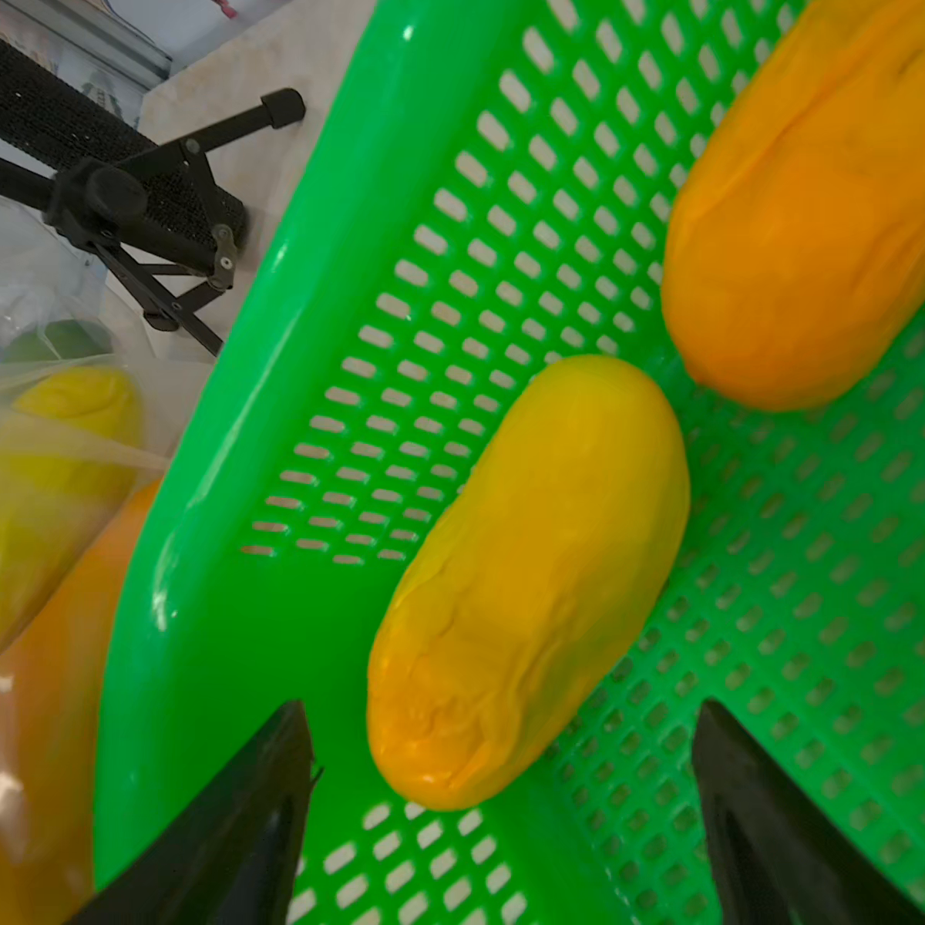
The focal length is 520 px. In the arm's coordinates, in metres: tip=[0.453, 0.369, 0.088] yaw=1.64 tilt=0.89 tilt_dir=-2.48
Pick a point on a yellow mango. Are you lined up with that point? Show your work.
Yellow mango: at (536, 576)
Going straight down, the gripper lands at: (639, 683)
Error right in the image: about -0.002 m
Error up in the image: about 0.027 m
Image right, in the arm's axes = (cos(yaw), sin(yaw)) = (cos(1.64), sin(1.64)) = (-0.069, 0.998)
Image up, in the arm's axes = (-sin(yaw), cos(yaw)) = (-0.998, -0.069)
Move = error right * image right + error up * image up = -0.002 * (-0.069, 0.998) + 0.027 * (-0.998, -0.069) = (-0.027, -0.004) m
Goal = tip + move = (0.453, 0.369) + (-0.027, -0.004) = (0.426, 0.365) m
Length of the move = sqrt((-0.027)^2 + (-0.004)^2) = 0.027 m
Lined up (within 0.02 m)? 0.027 >= 0.02, so no
